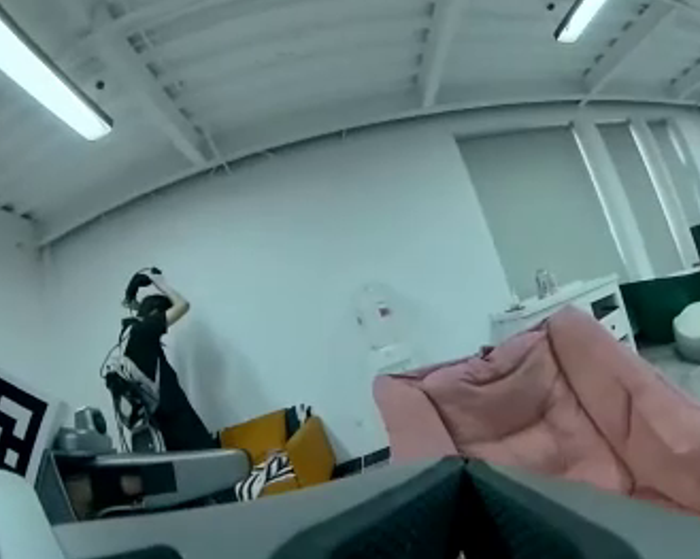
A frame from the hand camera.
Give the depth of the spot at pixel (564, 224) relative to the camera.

Around 2.58 metres.

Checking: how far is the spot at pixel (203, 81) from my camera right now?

Around 2.07 metres.

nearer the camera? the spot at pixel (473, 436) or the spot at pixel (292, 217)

The spot at pixel (473, 436).

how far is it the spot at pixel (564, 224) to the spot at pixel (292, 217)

Around 2.47 metres.

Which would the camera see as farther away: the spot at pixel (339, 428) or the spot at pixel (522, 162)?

The spot at pixel (522, 162).

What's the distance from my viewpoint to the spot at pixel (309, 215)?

Around 2.66 metres.

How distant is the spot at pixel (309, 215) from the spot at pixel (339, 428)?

Around 1.66 metres.

